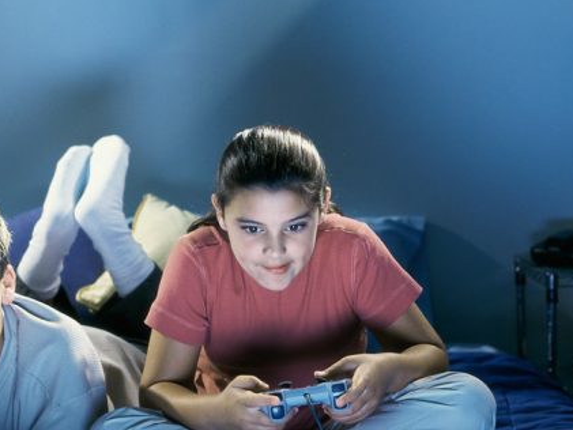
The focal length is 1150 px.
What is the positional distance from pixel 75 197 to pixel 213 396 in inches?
36.2

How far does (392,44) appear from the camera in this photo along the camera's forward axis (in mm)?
3019

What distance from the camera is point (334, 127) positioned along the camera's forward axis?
304cm

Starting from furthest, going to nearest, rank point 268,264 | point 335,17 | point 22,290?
point 335,17
point 22,290
point 268,264

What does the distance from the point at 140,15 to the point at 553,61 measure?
109cm

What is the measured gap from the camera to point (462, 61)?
3033 mm

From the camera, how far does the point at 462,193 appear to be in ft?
10.1

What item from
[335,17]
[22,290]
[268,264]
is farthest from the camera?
[335,17]

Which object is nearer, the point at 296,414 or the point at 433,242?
the point at 296,414

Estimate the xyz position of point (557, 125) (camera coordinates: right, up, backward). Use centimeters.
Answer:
(72, 24, -307)

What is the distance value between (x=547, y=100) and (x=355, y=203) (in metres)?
0.58

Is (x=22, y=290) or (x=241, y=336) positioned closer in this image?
(x=241, y=336)

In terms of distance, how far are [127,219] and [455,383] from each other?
126cm

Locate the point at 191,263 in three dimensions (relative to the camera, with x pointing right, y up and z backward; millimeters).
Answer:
(-167, -85, -2014)

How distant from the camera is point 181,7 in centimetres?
299

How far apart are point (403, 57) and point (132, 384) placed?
4.22ft

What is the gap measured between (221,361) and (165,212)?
0.79m

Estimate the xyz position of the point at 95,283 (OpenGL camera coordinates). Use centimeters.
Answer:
(-42, -15, -253)

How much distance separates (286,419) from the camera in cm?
174

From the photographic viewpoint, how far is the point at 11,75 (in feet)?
9.84

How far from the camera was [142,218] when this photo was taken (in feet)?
9.13

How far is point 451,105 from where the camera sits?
305 centimetres

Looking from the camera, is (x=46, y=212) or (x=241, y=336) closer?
(x=241, y=336)
